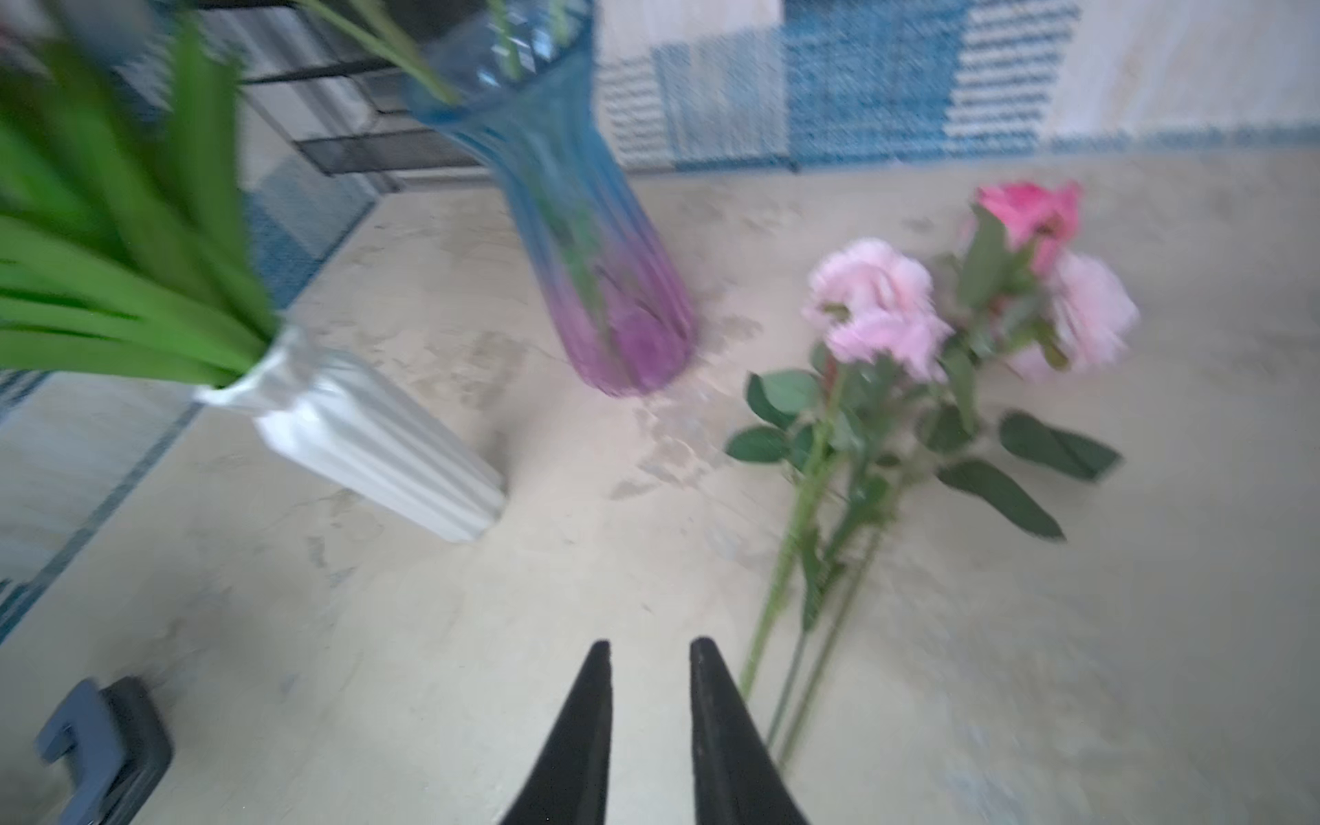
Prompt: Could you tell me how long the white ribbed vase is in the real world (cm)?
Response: Roughly 18.0 centimetres at its longest.

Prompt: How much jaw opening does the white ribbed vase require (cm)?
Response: Probably around 6.1 centimetres.

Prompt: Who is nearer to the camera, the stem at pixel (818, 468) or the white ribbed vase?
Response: Should be the white ribbed vase.

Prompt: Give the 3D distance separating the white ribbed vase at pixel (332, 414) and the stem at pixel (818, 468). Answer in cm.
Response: Best guess: 28.3 centimetres.

